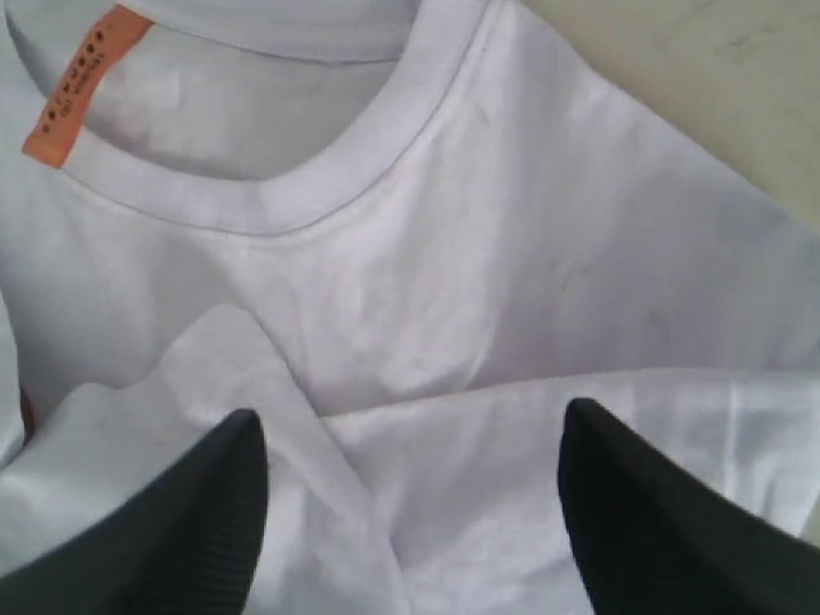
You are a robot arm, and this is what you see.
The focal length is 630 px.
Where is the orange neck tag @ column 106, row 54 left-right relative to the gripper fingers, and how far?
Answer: left 9.4 cm
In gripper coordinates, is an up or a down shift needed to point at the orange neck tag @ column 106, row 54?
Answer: up
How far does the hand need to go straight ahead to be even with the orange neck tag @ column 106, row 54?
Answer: 11.0 cm
